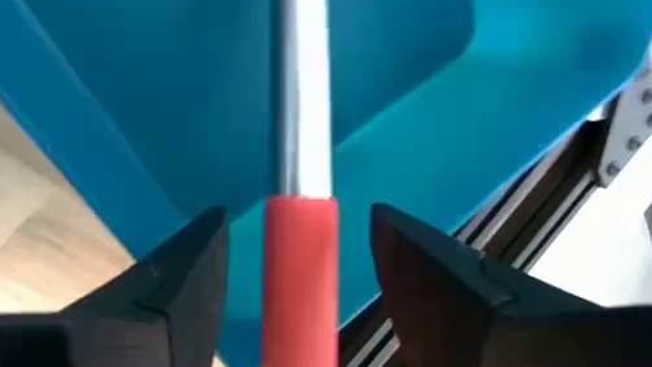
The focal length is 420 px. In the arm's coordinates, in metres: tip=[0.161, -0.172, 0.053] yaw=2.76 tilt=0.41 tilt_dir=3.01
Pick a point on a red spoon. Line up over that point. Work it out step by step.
Red spoon: at (297, 158)
Going straight down, the gripper lands at: (307, 226)
Gap right in the picture ≈ -0.006 m
Gap up in the picture ≈ 0.019 m
Picture right, in the arm's axes = (cos(yaw), sin(yaw)) = (cos(2.76), sin(2.76)) = (-0.928, 0.372)
Picture up, in the arm's axes = (-sin(yaw), cos(yaw)) = (-0.372, -0.928)
Move = gap right · picture right + gap up · picture up = -0.006 · (-0.928, 0.372) + 0.019 · (-0.372, -0.928) = (-0.001, -0.020) m
Target = tip + move = (0.161, -0.172) + (-0.001, -0.020) = (0.160, -0.192) m
Distance to move = √((-0.001)² + (-0.020)²) = 0.02002 m
Lined up before the move (within 0.02 m)? 0.02002 ≥ 0.02, so no
